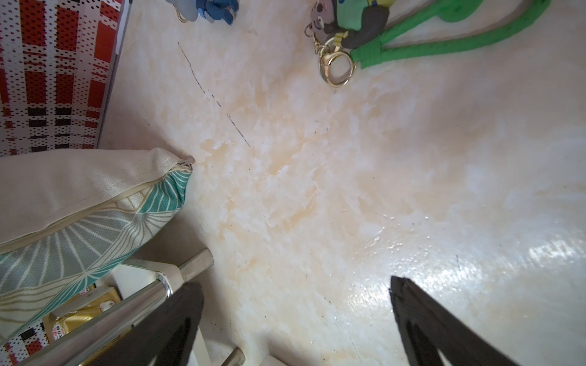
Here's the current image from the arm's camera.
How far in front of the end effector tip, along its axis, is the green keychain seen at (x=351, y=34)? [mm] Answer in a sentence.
To be level with the green keychain seen at (x=351, y=34), the gripper must still advance 95 mm.

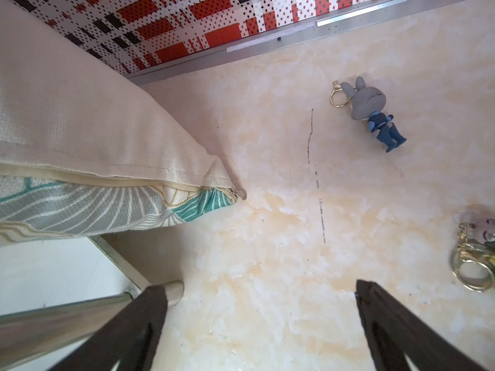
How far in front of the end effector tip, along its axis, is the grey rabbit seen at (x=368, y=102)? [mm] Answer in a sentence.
To be level with the grey rabbit seen at (x=368, y=102), the gripper must still advance 151 mm.

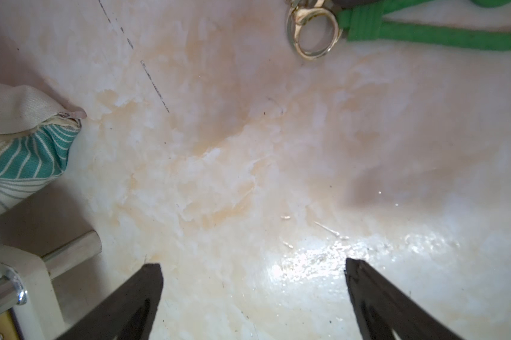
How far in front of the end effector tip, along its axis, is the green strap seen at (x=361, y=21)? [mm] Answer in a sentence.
To be level with the green strap seen at (x=361, y=21), the gripper must still advance 51 mm.

